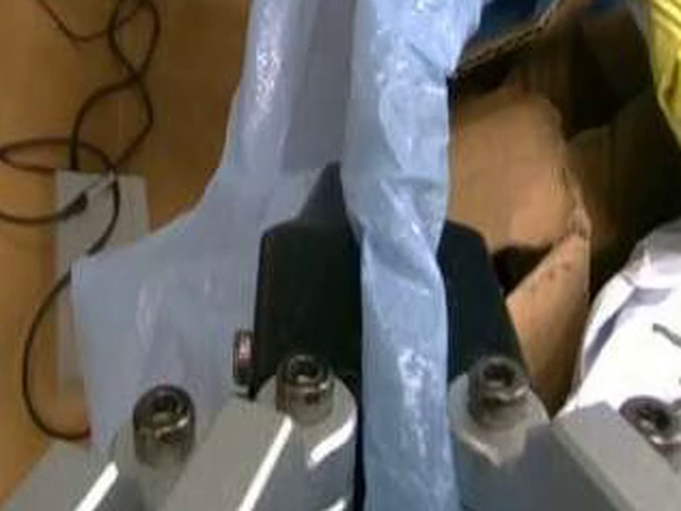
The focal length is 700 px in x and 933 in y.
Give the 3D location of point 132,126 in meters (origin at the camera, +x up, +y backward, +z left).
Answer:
(0.165, -1.159, 0.355)

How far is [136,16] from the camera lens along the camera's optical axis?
1.266m

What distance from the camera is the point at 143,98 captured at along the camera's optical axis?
119.2cm

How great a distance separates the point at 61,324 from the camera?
0.912 meters

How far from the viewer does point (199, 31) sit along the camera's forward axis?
1321mm

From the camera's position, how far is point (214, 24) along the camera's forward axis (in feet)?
4.417

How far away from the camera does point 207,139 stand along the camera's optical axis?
121.6 centimetres

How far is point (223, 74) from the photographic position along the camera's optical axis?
51.02 inches

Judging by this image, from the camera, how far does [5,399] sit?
34.69 inches

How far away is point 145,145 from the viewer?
1153 mm
